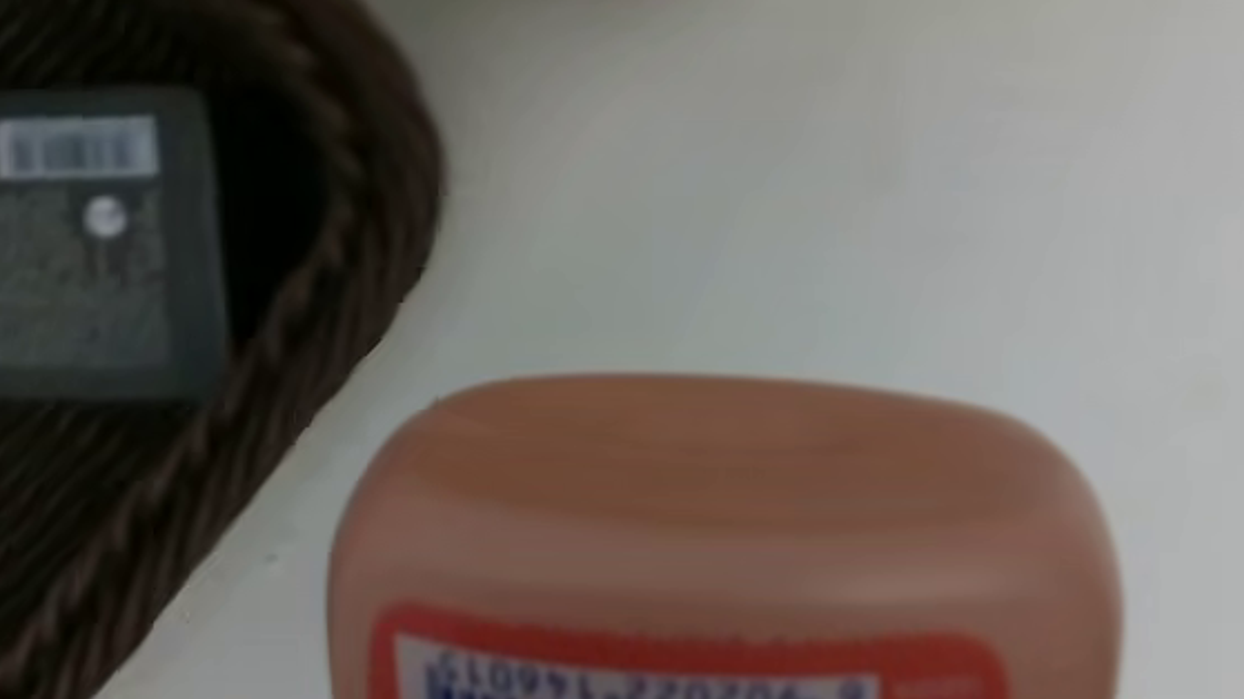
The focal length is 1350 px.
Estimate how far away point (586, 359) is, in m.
0.31
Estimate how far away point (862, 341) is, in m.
0.30
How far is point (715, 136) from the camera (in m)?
0.29
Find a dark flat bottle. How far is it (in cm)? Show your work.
Pixel: (76, 248)
Edges: (85, 92), (85, 399)
Size in pixels = 399 − 92 = 307 px
Actual size ≈ 5.7 cm
Depth = focal length × actual size ÷ size in pixels = 1350 × 5.7 ÷ 307 = 25.1 cm
